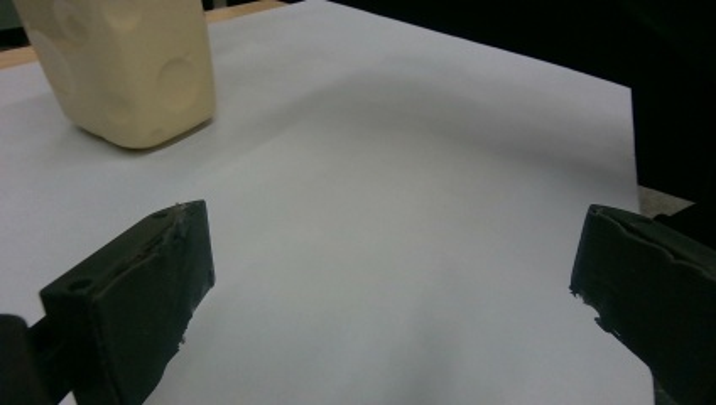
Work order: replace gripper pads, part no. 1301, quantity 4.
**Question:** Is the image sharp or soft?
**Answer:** The image is somewhat soft and grainy.

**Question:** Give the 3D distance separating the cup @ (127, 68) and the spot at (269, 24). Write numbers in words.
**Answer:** thirty-two centimetres

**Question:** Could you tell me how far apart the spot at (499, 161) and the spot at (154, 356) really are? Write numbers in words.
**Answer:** twenty-eight centimetres

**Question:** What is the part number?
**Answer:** The part number is 1301.

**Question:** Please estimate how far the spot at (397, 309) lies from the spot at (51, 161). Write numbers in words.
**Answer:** twenty-three centimetres

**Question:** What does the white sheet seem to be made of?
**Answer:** Probably paper

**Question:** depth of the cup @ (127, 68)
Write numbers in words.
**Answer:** twenty-one centimetres

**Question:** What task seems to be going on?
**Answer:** The gripper is open over a mostly empty white surface, but the exact task isn't clear.

